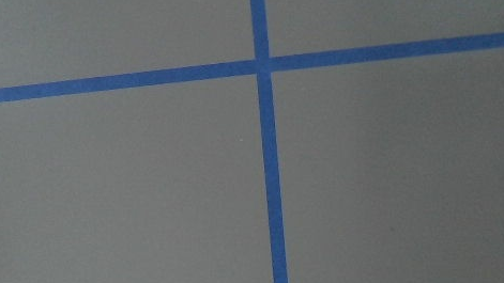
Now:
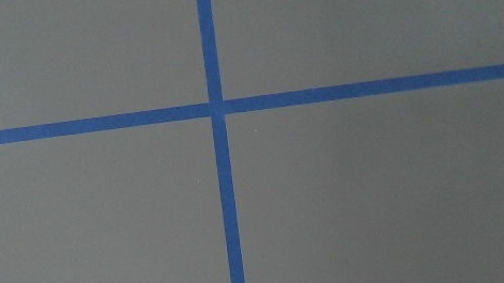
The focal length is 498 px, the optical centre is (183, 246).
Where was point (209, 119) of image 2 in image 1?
[254, 76]
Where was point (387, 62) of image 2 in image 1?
[444, 20]
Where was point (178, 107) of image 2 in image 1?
[222, 63]
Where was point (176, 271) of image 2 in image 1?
[214, 232]
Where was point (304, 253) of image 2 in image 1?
[347, 218]
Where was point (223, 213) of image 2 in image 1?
[264, 174]
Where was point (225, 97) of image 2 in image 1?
[271, 54]
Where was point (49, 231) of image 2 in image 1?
[88, 187]
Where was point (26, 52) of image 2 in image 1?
[69, 4]
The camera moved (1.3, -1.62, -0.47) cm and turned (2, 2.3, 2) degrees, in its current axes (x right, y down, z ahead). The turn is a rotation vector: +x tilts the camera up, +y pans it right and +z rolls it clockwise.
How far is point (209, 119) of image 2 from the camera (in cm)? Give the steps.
In image 1: (254, 76)
Lens distortion: small
With the camera's turn undone = (254, 76) rotated by (-2, -2.3, -2) degrees = (227, 94)
Disparity in y = 94 - 119 = -25 px
Pixels from centre = 94 - 246 = -152 px
Depth = (focal length × move down - pixels from centre × move ahead) / disparity = (498 × (-1.62) - (-152) × (-0.47)) / (-25) = (-806.76 - 71.44) / (-25) = -878.2 / (-25) = 35.1 cm
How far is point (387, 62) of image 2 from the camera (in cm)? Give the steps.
In image 1: (444, 20)
Lens distortion: small
With the camera's turn undone = (444, 20) rotated by (-2, -2.3, -2) degrees = (408, 36)
Disparity in y = 36 - 62 = -26 px
Pixels from centre = 36 - 246 = -210 px
Depth = (focal length × move down - pixels from centre × move ahead) / disparity = (498 × (-1.62) - (-210) × (-0.47)) / (-26) = (-806.76 - 98.7) / (-26) = -905.46 / (-26) = 34.8 cm
